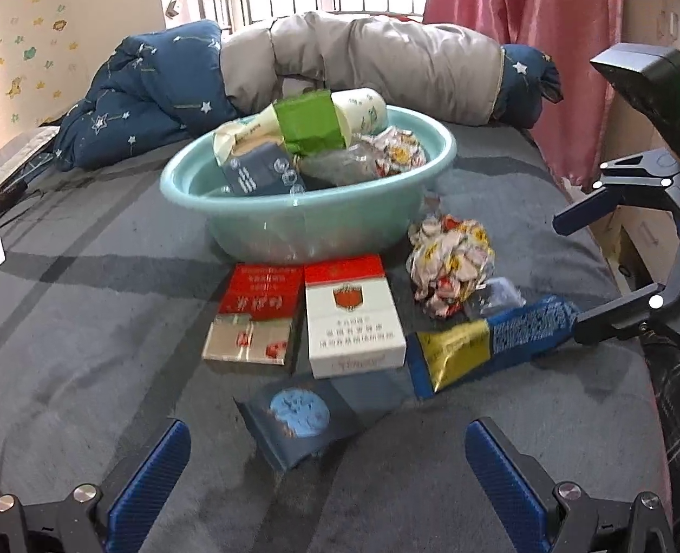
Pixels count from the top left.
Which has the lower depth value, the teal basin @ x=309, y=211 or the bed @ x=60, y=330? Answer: The teal basin is closer.
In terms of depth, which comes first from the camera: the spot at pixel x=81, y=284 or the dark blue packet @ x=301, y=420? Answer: Closer: the dark blue packet @ x=301, y=420
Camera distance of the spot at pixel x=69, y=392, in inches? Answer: That's 7.7 inches.
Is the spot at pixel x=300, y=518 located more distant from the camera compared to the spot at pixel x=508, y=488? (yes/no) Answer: Yes.
